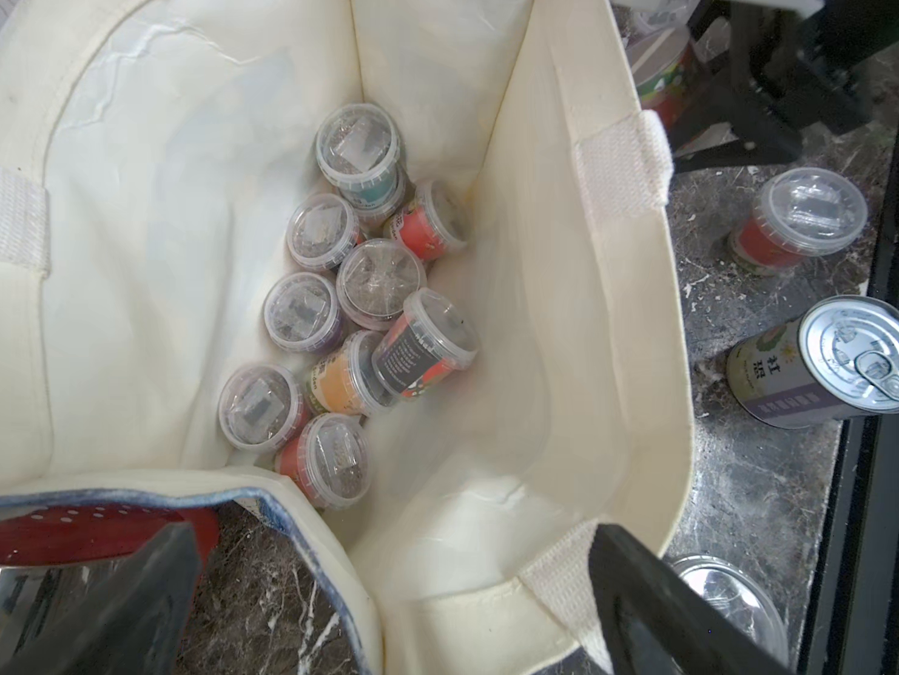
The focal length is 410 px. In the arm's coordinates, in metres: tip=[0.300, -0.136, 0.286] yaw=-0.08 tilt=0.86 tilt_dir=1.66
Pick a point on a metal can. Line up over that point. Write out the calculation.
Metal can: at (850, 360)
Spot straight below the gripper: (436, 513)
Gap right in the image ≈ 0.265 m
Gap up in the image ≈ 0.081 m
Image right, in the arm's axes = (cos(yaw), sin(yaw)) = (cos(-0.08), sin(-0.08)) = (0.997, -0.080)
Image up, in the arm's axes = (-sin(yaw), cos(yaw)) = (0.080, 0.997)
Move = gap right × image right + gap up × image up = 0.265 × (0.997, -0.080) + 0.081 × (0.080, 0.997) = (0.271, 0.060) m
New position = tip + move = (0.300, -0.136) + (0.271, 0.060) = (0.571, -0.076) m
Distance to move = √(0.271² + 0.060²) = 0.278 m
Lined up before moving (within 0.02 m)? 0.278 ≥ 0.02, so no
